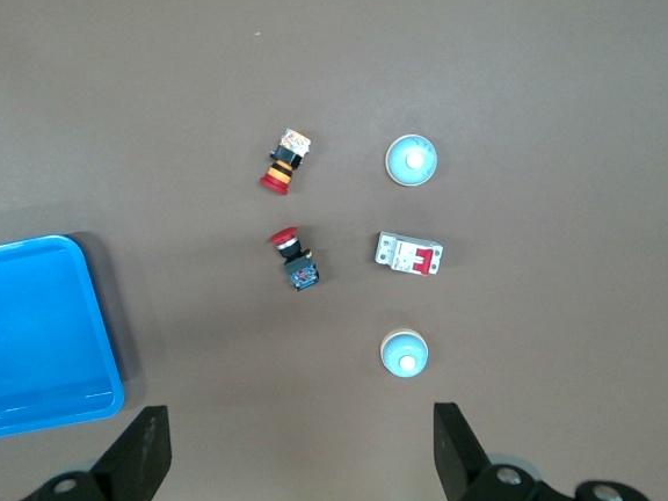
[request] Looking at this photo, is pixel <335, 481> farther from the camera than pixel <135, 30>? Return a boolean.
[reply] True
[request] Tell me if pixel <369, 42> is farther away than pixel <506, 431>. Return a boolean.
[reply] False
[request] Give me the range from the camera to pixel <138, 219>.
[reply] 59.7 centimetres
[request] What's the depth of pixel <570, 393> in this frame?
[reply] 62.8 centimetres
